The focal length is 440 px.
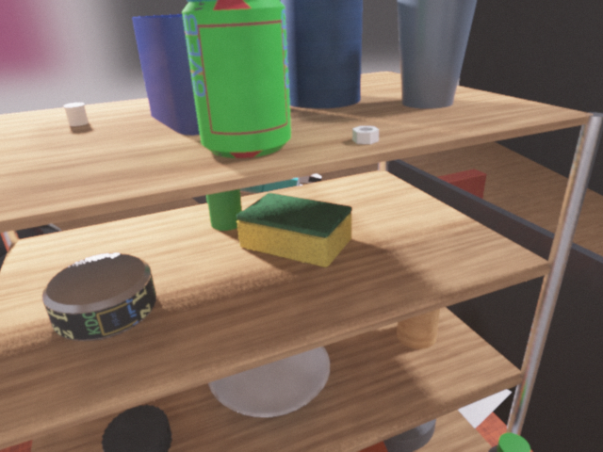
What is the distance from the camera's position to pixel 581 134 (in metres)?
0.36

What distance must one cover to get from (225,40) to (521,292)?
883 mm

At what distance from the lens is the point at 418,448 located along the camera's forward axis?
1.853ft

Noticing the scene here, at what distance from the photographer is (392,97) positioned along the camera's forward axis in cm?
44.8

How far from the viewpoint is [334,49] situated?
0.39m

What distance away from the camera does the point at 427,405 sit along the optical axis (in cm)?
45.4

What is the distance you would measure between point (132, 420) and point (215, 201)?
0.23 metres

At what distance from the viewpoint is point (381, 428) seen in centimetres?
43.1

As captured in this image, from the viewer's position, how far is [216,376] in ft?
1.03

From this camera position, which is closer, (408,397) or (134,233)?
(408,397)

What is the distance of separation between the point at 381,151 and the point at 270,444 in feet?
0.97

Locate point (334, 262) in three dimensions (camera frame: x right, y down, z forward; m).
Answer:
(0.033, 0.036, 0.439)

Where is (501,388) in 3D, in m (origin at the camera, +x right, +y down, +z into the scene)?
(0.211, 0.171, 0.472)

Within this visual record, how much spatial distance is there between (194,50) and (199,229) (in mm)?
277

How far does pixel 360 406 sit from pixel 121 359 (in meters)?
0.25

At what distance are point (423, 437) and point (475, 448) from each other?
6.8cm

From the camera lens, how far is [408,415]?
1.454 feet

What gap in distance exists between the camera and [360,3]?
0.39 meters

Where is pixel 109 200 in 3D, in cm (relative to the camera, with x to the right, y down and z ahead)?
(-10.3, -1.4, 23.7)
